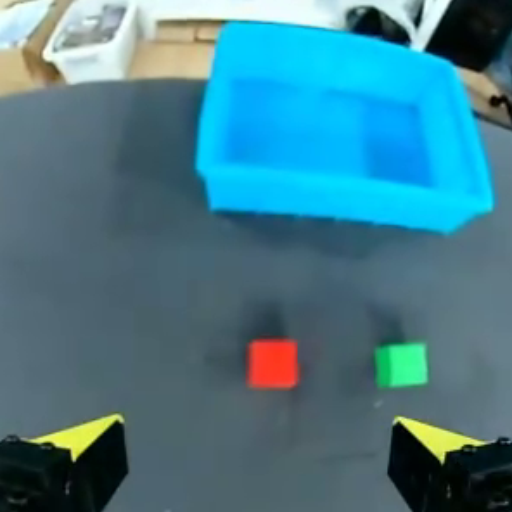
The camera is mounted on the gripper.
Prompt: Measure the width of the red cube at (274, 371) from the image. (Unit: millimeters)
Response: 32 mm

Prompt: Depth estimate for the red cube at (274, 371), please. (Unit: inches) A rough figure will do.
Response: 10 in

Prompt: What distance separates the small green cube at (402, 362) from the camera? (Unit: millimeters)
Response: 251 mm

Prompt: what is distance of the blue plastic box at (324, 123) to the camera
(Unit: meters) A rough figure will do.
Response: 0.32 m

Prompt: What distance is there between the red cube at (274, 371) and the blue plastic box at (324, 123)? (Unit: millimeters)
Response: 235 mm

